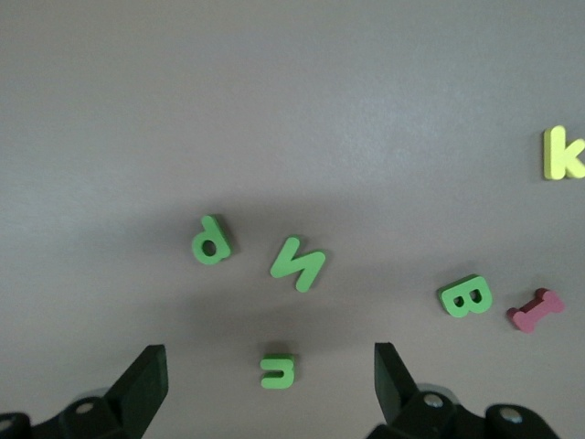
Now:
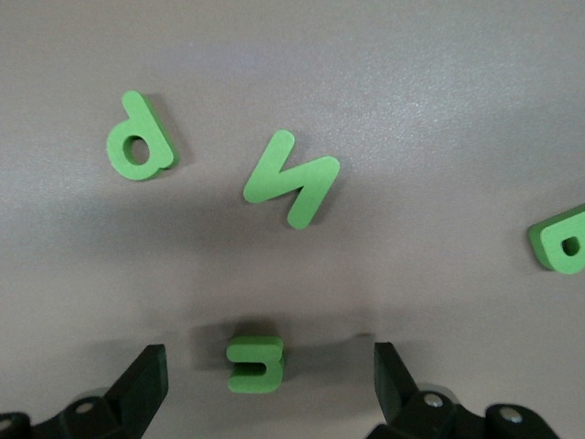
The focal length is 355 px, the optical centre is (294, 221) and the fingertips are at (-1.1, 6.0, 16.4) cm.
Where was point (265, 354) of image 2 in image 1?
[283, 364]
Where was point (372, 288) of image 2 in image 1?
[347, 325]
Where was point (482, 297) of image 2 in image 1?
[412, 330]
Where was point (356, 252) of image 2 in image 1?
[337, 305]
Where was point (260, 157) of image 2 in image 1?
[280, 252]
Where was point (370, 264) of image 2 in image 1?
[345, 311]
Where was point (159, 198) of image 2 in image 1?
[221, 275]
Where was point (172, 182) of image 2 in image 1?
[229, 266]
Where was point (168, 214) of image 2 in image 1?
[226, 283]
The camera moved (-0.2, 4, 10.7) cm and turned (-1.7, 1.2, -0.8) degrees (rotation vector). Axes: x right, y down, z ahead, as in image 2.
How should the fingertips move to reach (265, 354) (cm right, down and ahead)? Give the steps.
Match in image 1: (283, 364)
Lens distortion: small, but the parallax is too slight for a reliable depth
Depth by eye: about 14.9 cm
Right of the camera = (x - centre x) * depth / focal length = (265 - 294) * 14.9 / 355 = -1.2 cm
Down from the camera = (y - centre y) * depth / focal length = (354 - 221) * 14.9 / 355 = 5.6 cm
From the fingertips = (right, down, depth) - fingertips = (-1.2, 5.6, 14.9) - (-1.1, 6.0, 16.4) = (-0.1, -0.4, -1.5) cm
Between the fingers? yes
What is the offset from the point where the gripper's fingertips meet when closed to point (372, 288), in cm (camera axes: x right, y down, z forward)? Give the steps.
Match in image 1: (347, 325)
Lens distortion: small
With the camera's turn undone = (347, 325) rotated by (1.7, -1.2, 0.8) degrees = (338, 314)
Disparity in x = 338 - 372 = -34 px
Pixels from centre = 338 - 294 = 44 px
Depth = (focal length * move right - pixels from centre * move ahead) / disparity = (355 * (-0.2) - 44 * 10.7) / (-34) = (-71 - 470.8) / (-34) = -541.8 / (-34) = 15.9 cm
Right of the camera = (x - centre x) * depth / focal length = (372 - 294) * 15.9 / 355 = 3.5 cm
Down from the camera = (y - centre y) * depth / focal length = (288 - 221) * 15.9 / 355 = 3.0 cm
From the fingertips = (right, down, depth) - fingertips = (3.5, 3.0, 15.9) - (-1.1, 6.0, 16.4) = (4.6, -3.0, -0.5) cm
Between the fingers? no
